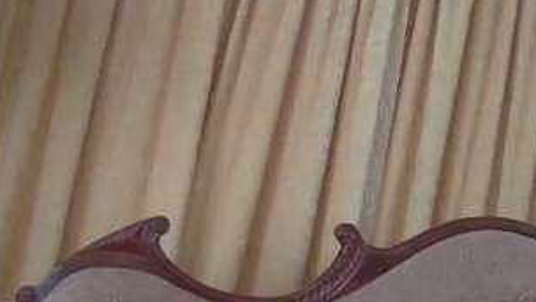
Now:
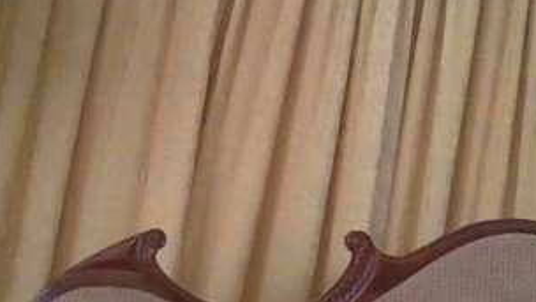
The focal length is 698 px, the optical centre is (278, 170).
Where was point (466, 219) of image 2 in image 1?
[450, 215]
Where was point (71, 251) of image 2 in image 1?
[80, 234]
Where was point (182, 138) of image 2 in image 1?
[186, 132]
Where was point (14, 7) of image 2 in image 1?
[32, 5]
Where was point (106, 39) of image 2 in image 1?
[117, 37]
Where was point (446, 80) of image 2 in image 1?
[436, 85]
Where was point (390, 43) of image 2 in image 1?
[384, 48]
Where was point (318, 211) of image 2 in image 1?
[311, 204]
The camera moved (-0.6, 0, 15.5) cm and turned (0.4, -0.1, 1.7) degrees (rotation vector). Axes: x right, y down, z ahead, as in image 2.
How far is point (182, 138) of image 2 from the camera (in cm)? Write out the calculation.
Same point in image 1: (186, 132)
Lens distortion: small
With the camera's turn undone = (186, 132) rotated by (-0.4, 0.1, -1.7) degrees = (186, 140)
Disparity in x = 186 − 182 = 4 px, too small to triangulate
Estimated depth ≈ 233.8 cm
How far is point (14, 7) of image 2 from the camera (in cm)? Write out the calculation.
Same point in image 1: (32, 5)
Lens distortion: small
With the camera's turn undone = (32, 5) rotated by (-0.4, 0.1, -1.7) degrees = (29, 18)
Disparity in x = 29 − 14 = 15 px
Pixels from centre = 29 − 278 = -249 px
Depth = (focal length × move right − pixels from centre × move ahead) ÷ disparity = (698 × (-0.6) − (-249) × 15.5) ÷ 15 = (-418.8 − (-3859.5)) ÷ 15 = 3440.7 ÷ 15 = 229.4 cm
